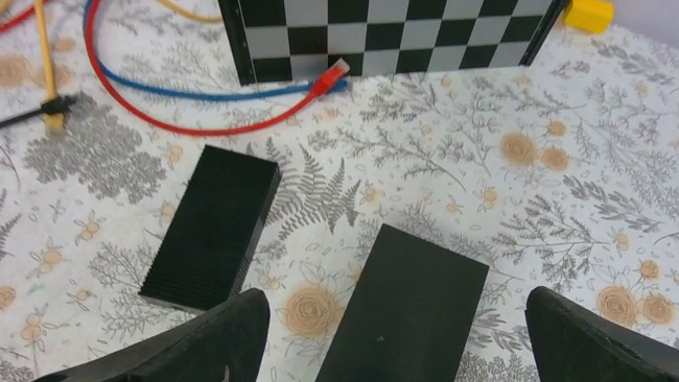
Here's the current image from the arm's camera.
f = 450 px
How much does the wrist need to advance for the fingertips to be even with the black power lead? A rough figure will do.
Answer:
Looks like 26 cm.
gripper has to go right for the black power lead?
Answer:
no
